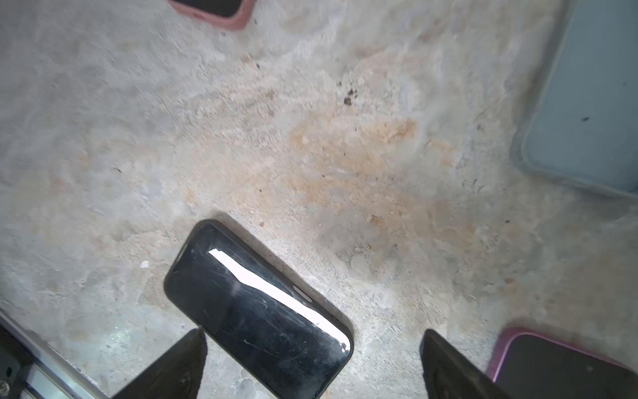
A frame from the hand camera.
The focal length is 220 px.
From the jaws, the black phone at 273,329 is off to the left as seen in the photo.
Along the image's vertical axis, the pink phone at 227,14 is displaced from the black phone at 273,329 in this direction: up.
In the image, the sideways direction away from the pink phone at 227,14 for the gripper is right.
